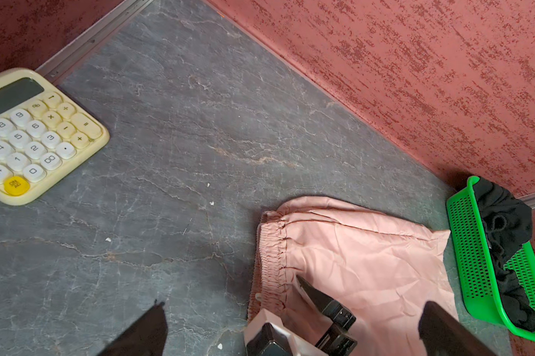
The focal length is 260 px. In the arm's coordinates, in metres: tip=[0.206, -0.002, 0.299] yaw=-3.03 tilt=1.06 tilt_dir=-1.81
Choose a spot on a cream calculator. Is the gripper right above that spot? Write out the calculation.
Cream calculator: pixel (13, 135)
Going straight down, the gripper lands at: (166, 321)
Error right in the picture ≈ -0.197 m
Error up in the picture ≈ 0.172 m
Picture right, in the arm's axes = (cos(yaw), sin(yaw)) = (cos(-3.03), sin(-3.03)) = (-0.994, -0.111)
Picture up, in the arm's axes = (-sin(yaw), cos(yaw)) = (0.111, -0.994)
Move = error right × picture right + error up × picture up = -0.197 × (-0.994, -0.111) + 0.172 × (0.111, -0.994) = (0.215, -0.149) m
Target = tip + move = (0.206, -0.002) + (0.215, -0.149) = (0.421, -0.151) m
Length of the move = √(0.215² + (-0.149)²) = 0.262 m
Lined up (within 0.02 m)? 0.262 ≥ 0.02, so no
